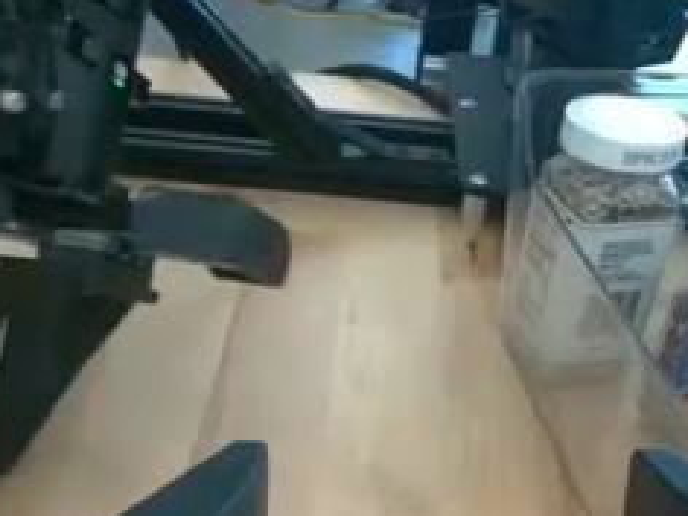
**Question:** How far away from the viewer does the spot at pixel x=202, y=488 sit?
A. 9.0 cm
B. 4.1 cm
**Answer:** A.

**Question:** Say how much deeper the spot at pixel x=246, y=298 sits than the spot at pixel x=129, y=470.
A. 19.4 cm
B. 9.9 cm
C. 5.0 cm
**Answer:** B.

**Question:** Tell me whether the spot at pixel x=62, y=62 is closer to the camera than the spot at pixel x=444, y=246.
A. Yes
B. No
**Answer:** A.

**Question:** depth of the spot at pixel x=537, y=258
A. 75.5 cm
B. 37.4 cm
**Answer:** B.

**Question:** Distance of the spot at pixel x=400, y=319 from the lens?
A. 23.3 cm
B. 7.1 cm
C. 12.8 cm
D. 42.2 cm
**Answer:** D.

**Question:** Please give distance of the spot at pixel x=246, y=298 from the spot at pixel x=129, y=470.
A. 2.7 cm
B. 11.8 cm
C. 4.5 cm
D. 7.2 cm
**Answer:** B.

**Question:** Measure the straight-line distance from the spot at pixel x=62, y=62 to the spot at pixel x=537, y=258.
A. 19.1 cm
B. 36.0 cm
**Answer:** A.

